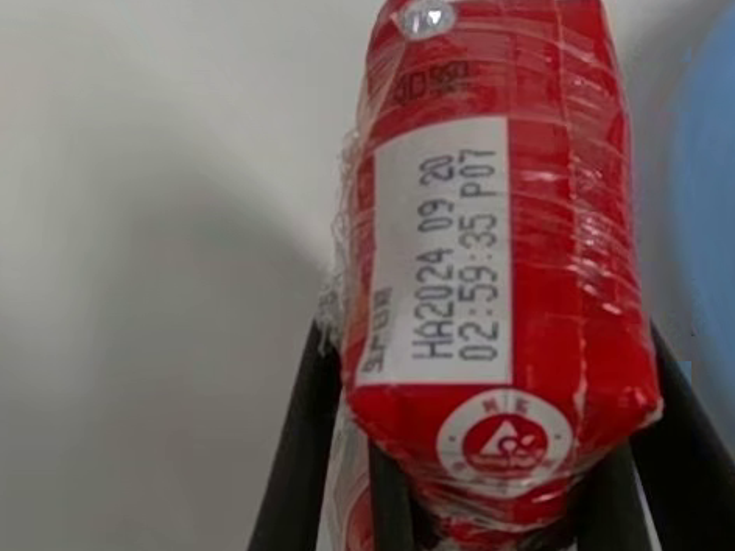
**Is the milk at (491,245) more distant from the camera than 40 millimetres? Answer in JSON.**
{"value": true}

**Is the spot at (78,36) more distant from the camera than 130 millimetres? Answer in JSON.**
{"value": true}

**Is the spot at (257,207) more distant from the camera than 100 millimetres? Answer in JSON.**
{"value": true}

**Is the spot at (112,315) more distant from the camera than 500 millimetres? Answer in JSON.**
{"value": false}

